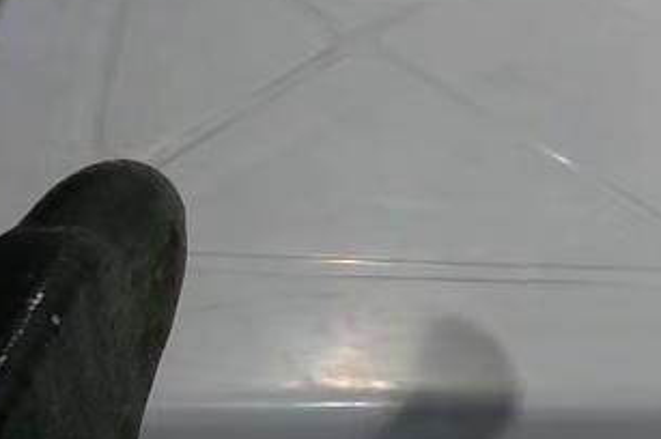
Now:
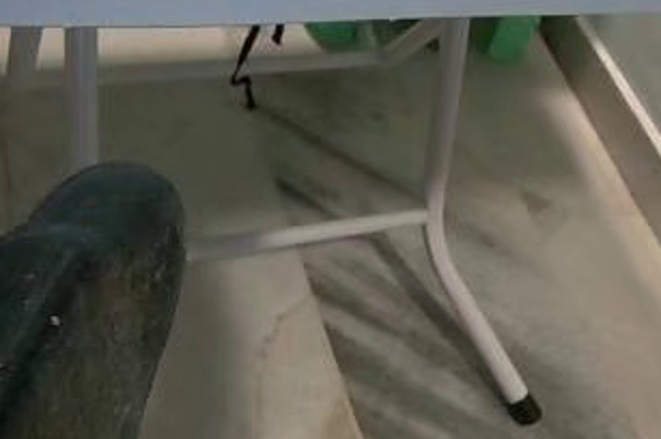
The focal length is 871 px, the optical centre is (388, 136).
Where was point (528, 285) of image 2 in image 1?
out of view
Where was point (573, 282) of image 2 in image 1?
out of view
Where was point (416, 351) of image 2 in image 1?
out of view
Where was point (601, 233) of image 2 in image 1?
out of view
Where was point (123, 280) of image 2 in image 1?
on the gripper
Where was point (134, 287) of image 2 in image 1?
on the gripper
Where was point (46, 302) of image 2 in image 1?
on the gripper
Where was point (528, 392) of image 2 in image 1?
out of view
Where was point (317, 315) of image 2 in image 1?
out of view
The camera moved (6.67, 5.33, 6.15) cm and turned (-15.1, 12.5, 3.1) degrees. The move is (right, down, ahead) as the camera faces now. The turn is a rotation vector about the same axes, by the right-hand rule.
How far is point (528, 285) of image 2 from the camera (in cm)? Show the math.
In image 1: out of view, so can't triangulate
Estimated depth ≈ 102.5 cm
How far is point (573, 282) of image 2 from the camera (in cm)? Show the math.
In image 1: out of view, so can't triangulate
Estimated depth ≈ 104.9 cm
